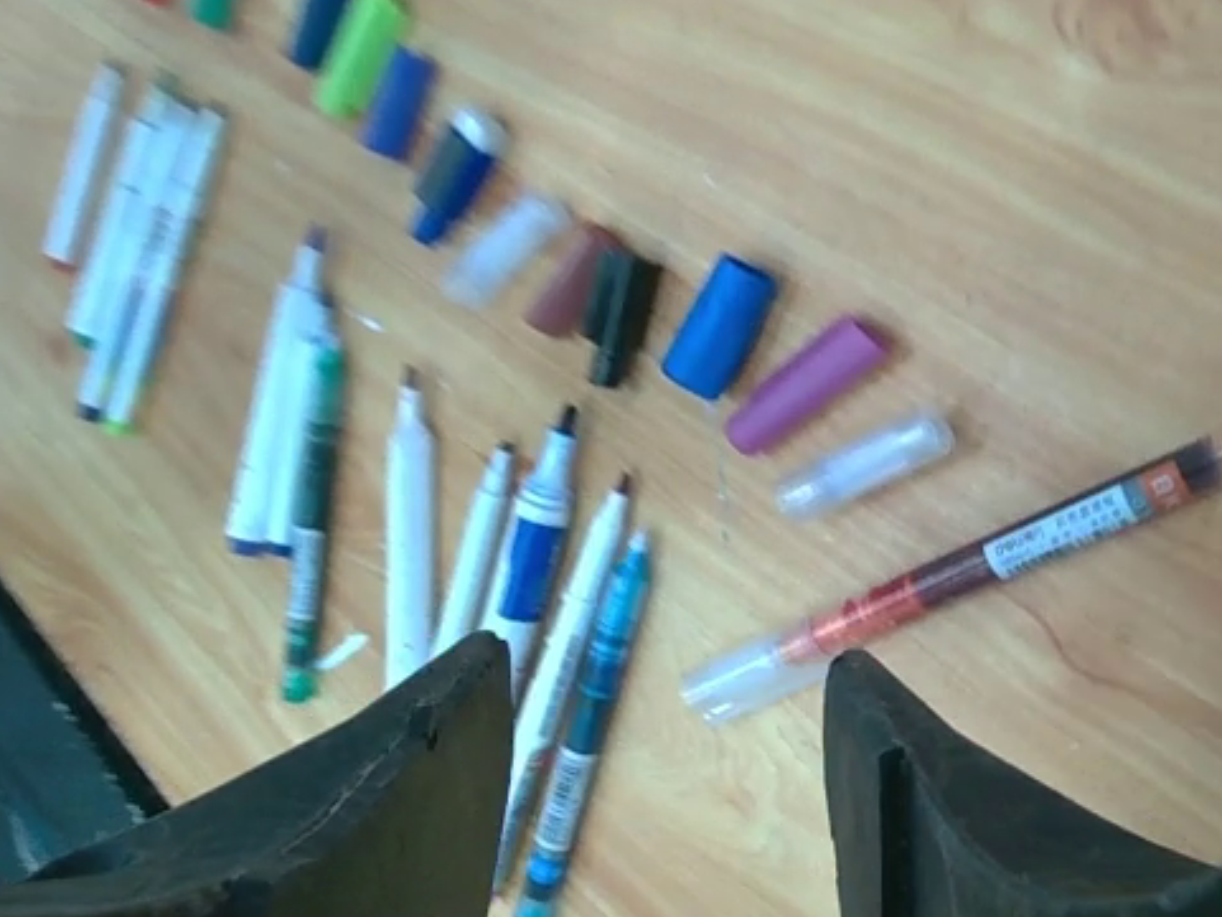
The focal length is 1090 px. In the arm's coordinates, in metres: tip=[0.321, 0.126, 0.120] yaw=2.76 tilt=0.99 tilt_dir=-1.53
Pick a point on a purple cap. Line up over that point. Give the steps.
Purple cap: pixel (809, 384)
Spot straight below the gripper: (928, 610)
Gap right in the picture ≈ -0.026 m
Gap up in the picture ≈ 0.049 m
Picture right, in the arm's axes = (cos(yaw), sin(yaw)) = (cos(2.76), sin(2.76)) = (-0.928, 0.372)
Picture up, in the arm's axes = (-sin(yaw), cos(yaw)) = (-0.372, -0.928)
Move = gap right · picture right + gap up · picture up = -0.026 · (-0.928, 0.372) + 0.049 · (-0.372, -0.928) = (0.006, -0.055) m
Target = tip + move = (0.321, 0.126) + (0.006, -0.055) = (0.327, 0.071) m
Length of the move = √(0.006² + (-0.055)²) = 0.055 m
Already lined up (within 0.02 m)? 0.055 ≥ 0.02, so no
